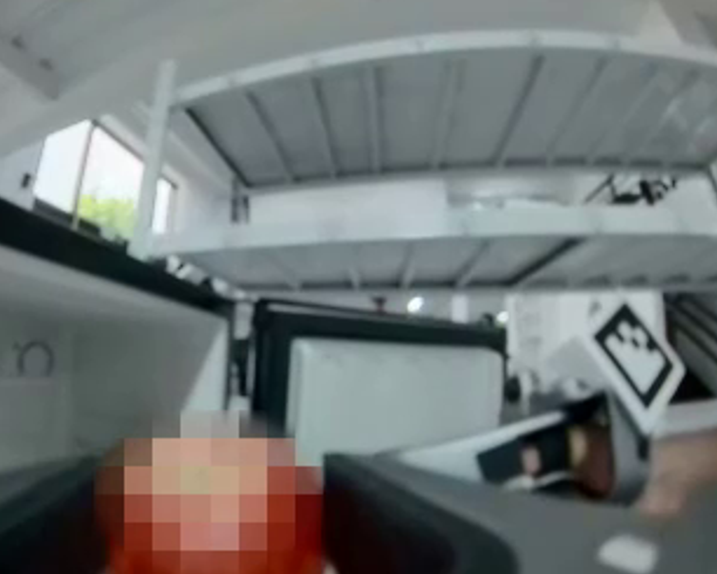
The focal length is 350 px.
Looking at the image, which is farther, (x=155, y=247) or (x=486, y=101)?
(x=486, y=101)

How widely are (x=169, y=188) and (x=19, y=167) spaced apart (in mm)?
2450

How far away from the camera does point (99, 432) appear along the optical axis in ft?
0.973

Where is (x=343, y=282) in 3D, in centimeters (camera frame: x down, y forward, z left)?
(-1.5, 119.2, 4.8)

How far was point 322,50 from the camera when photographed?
4.766 feet

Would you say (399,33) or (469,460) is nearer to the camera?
(469,460)

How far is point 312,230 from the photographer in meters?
0.656

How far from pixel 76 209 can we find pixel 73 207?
44 mm

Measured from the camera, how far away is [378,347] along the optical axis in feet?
1.352

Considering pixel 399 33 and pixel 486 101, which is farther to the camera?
pixel 399 33

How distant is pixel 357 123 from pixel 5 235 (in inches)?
40.73

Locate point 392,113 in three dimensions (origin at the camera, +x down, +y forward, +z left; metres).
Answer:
(-0.477, 0.977, -0.116)

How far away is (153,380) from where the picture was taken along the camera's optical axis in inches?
12.12

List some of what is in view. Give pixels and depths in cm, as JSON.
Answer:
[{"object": "apple", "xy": [214, 554], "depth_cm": 6.7}]

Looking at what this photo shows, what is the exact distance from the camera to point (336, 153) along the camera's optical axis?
116.6cm

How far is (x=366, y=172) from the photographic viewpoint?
130.1cm

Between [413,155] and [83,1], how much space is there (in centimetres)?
174.7

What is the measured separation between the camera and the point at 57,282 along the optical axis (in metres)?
0.125
